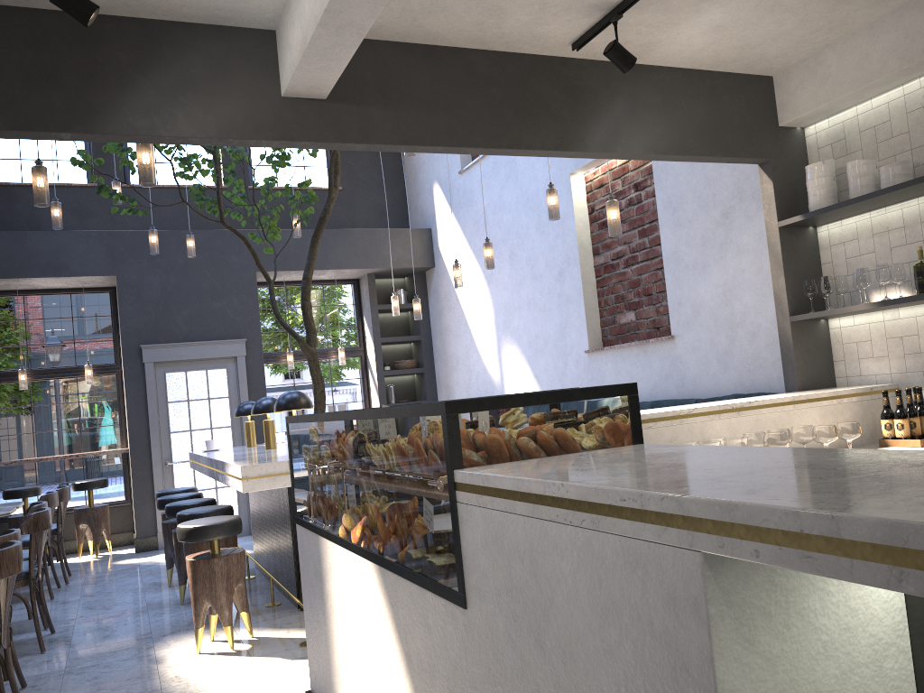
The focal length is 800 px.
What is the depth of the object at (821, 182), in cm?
446.5
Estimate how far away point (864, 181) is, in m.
4.259
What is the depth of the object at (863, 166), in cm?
428.9
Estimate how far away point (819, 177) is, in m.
4.427
